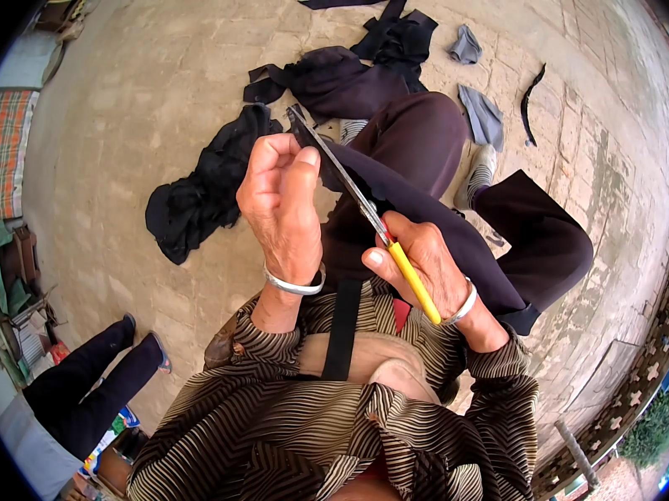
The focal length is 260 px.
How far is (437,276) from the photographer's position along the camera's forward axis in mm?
212

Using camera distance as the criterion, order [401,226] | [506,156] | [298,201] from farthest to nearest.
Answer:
[506,156] → [401,226] → [298,201]

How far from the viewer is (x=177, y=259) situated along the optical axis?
2.614 ft

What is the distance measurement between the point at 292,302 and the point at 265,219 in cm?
8.4

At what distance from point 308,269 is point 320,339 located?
6.61 inches

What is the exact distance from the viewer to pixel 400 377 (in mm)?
285

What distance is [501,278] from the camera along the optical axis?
0.307 metres

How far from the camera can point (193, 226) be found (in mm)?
769

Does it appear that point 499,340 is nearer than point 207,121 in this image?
Yes

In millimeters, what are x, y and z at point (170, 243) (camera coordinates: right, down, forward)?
(-578, -24, 773)

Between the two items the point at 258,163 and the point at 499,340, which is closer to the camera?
the point at 258,163

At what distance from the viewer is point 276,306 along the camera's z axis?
0.725 ft

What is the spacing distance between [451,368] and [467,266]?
15.8 centimetres

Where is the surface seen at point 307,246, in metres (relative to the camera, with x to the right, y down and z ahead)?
(-0.019, -0.003, 0.185)

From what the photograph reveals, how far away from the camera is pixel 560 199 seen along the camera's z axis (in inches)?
26.20

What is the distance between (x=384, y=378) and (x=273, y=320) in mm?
148

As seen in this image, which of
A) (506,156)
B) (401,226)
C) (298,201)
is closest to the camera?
(298,201)

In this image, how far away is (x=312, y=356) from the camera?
12.64 inches

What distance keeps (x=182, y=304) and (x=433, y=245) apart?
989 mm

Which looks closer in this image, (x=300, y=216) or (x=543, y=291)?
(x=300, y=216)

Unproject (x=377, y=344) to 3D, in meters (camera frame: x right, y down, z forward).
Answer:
(0.054, 0.119, 0.304)

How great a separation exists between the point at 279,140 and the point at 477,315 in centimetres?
23.5

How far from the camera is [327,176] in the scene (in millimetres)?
188
